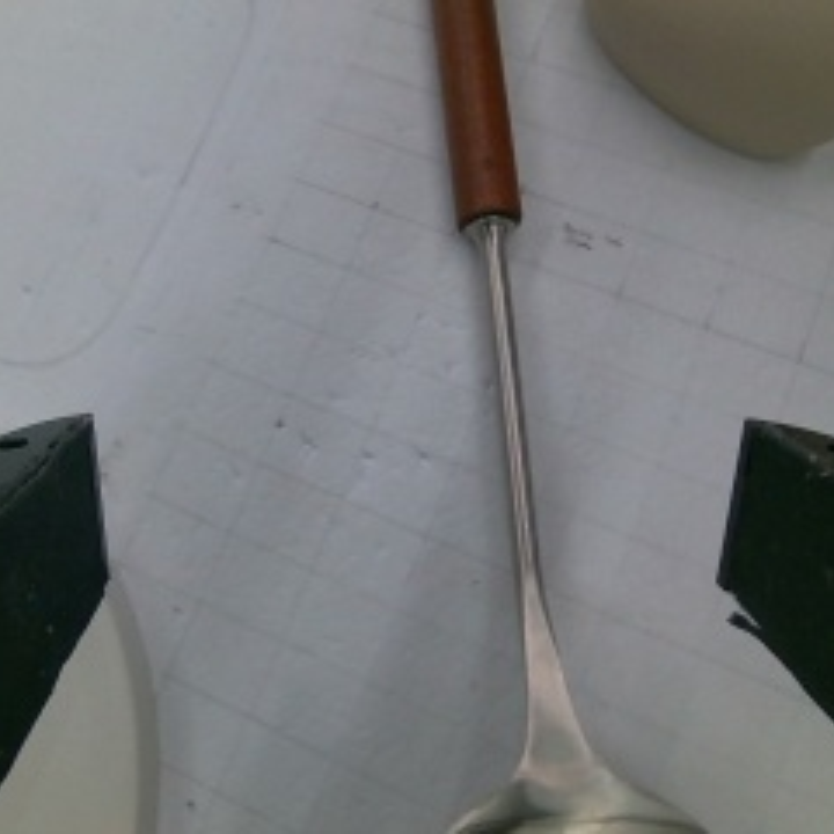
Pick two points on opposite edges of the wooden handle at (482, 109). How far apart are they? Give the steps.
Actual size: about 1.5 cm
Endpoints: (446, 114), (505, 107)
Size in the image = sqrt((505 - 446)^2 + (114 - 107)^2) = 59 px
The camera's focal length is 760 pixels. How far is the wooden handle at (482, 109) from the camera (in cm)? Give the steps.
Depth = focal length * actual size / size in the image = 760 * 1.5 / 59 = 19.3 cm
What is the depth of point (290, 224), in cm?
21.4
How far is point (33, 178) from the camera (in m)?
0.23
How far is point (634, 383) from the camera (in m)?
0.20
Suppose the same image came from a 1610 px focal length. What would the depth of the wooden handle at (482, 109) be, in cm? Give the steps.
Depth = focal length * actual size / size in the image = 1610 * 1.5 / 59 = 40.9 cm
